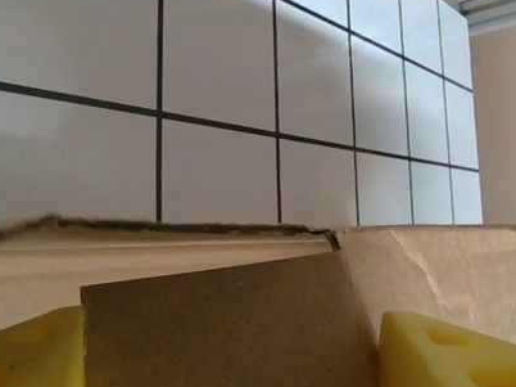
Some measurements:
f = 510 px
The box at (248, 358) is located 0.01 m from the end effector's fingertips.
